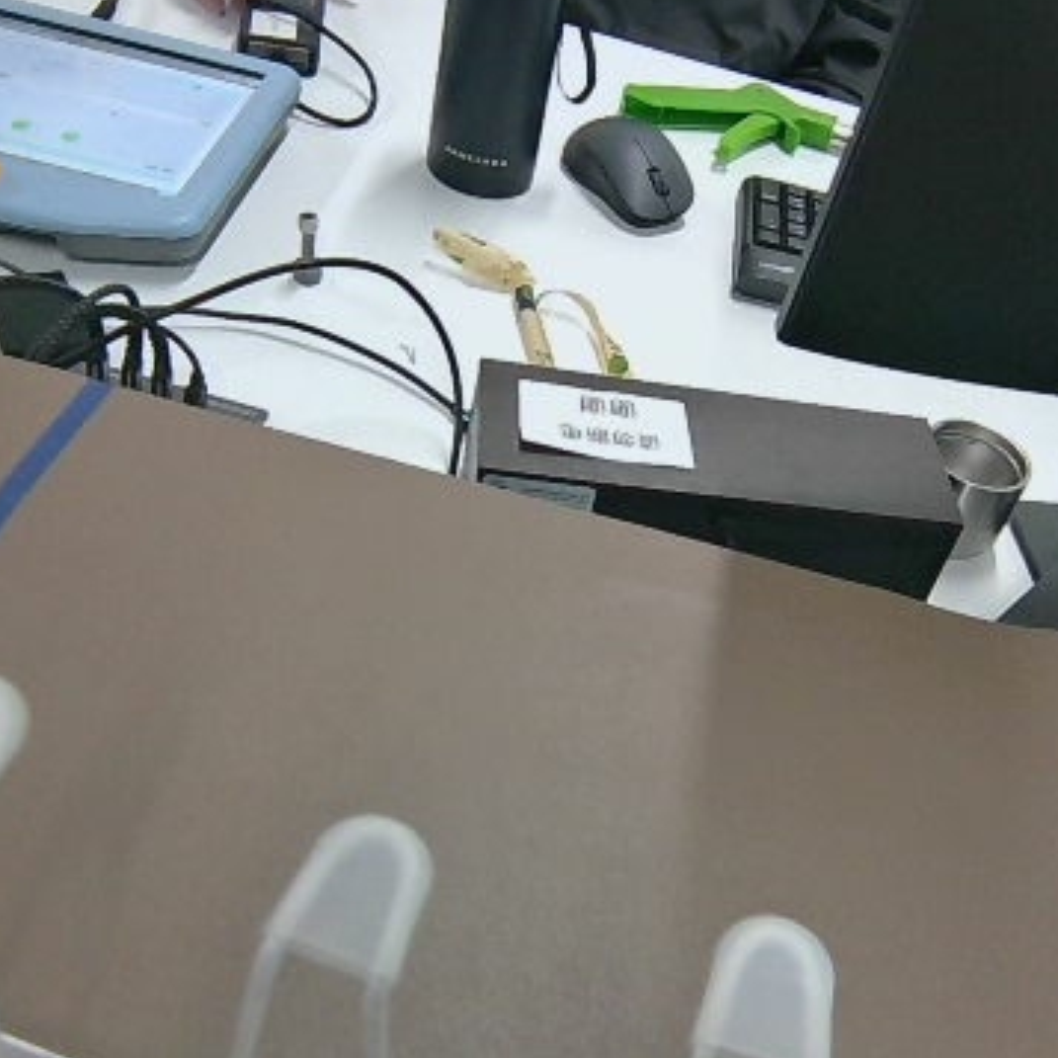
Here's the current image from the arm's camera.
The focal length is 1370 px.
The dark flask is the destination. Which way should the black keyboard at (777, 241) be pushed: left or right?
left
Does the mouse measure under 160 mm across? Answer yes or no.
yes
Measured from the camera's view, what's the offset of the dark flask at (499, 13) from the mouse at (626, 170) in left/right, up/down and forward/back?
left 73 mm, up 66 mm, back 96 mm
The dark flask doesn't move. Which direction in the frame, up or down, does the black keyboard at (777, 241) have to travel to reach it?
up
